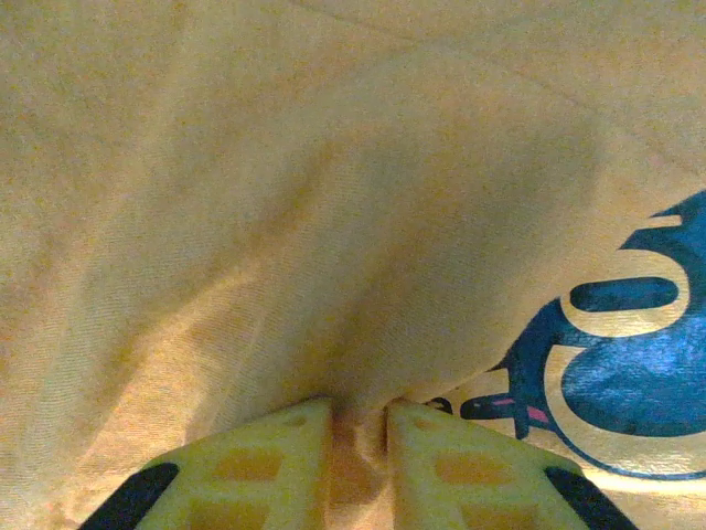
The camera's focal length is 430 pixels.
the spot at pixel (x=99, y=372) distance from lens: 4in.
the spot at pixel (x=269, y=339) distance from lens: 4in.
the spot at pixel (x=375, y=192) distance from lens: 3in.
